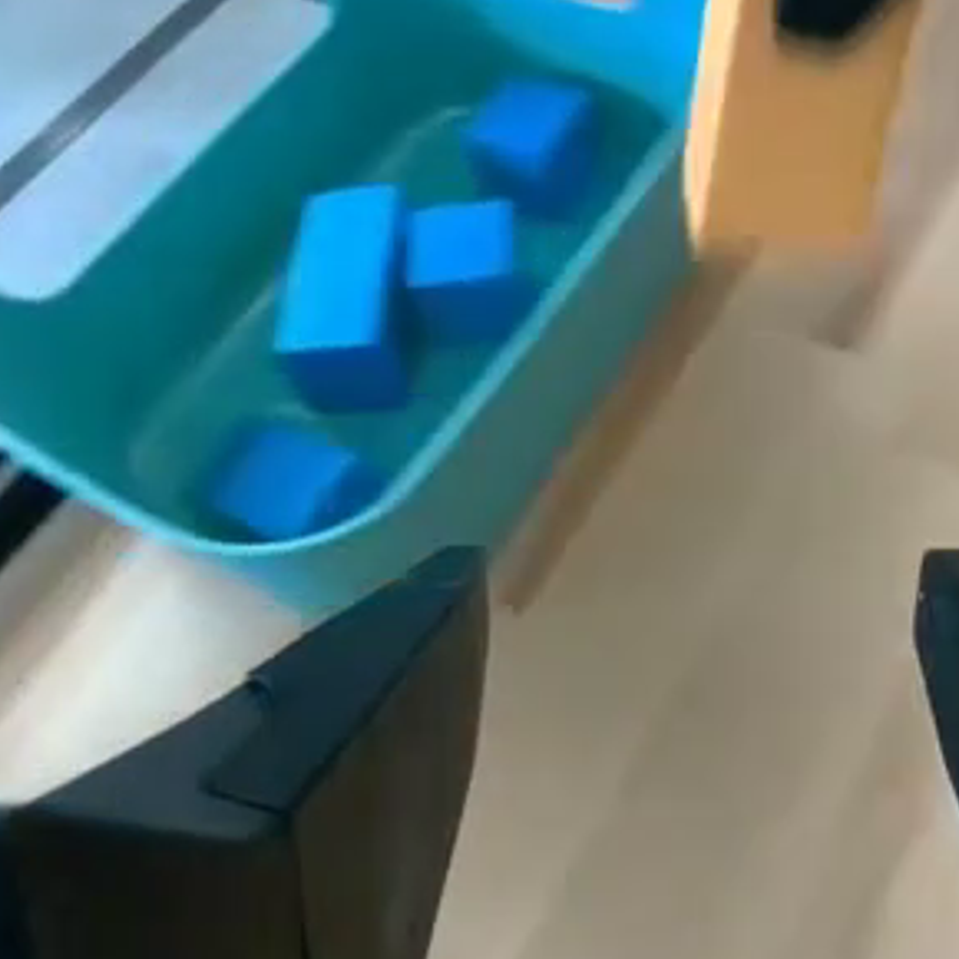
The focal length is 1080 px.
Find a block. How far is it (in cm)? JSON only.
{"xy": [335, 335], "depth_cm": 28.8}
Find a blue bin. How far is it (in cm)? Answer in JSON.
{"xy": [114, 375], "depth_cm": 30.3}
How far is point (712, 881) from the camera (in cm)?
23.4
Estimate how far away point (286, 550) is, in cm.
20.2
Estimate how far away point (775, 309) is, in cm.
31.7
